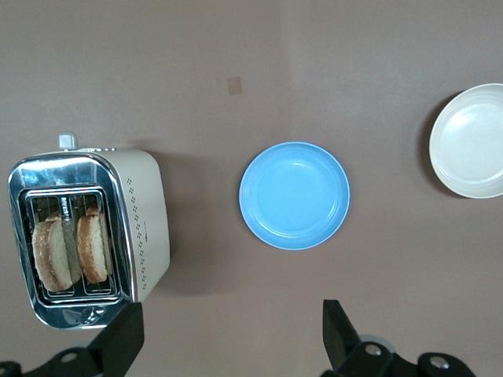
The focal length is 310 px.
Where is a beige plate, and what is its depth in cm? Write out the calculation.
Position in the image: (471, 140)
Edge pixels: (465, 90), (465, 196)
Apparent size = 196 − 90 = 106 px
True size ≈ 18.7 cm
Distance = focal length × true size ÷ apparent size = 310 × 18.7 ÷ 106 = 54.7 cm
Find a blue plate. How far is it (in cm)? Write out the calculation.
Position in the image: (295, 194)
Edge pixels: (239, 195), (350, 195)
Apparent size = 350 − 239 = 111 px
True size ≈ 20.2 cm
Distance = focal length × true size ÷ apparent size = 310 × 20.2 ÷ 111 = 56.4 cm
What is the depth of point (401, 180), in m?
0.567
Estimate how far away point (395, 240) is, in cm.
58.5
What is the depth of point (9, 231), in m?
0.596
